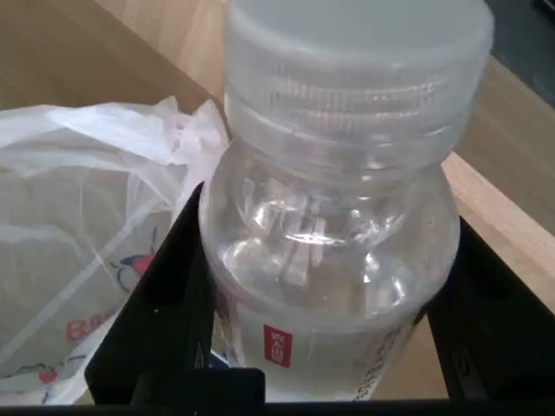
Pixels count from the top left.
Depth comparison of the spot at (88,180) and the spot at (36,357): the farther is the spot at (88,180).
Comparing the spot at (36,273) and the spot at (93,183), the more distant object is the spot at (93,183).
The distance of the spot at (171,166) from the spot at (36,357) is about twenty-one centimetres.
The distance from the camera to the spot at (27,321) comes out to thirty-three centimetres.
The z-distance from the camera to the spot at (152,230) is forty-one centimetres.
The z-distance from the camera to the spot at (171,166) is thirty-nine centimetres.
